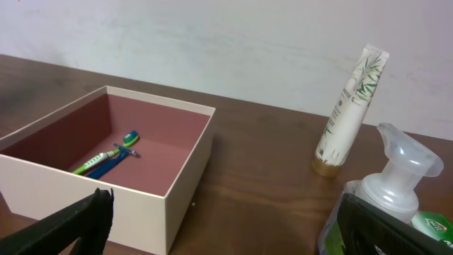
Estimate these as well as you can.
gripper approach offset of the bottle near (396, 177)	2.9 inches
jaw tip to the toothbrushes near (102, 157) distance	11.8 inches
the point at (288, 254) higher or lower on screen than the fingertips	lower
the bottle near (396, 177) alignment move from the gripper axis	right: 5.3 inches, down: 1.5 inches
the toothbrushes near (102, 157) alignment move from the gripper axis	left: 7.1 inches, down: 4.3 inches
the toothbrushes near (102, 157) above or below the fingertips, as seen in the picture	above
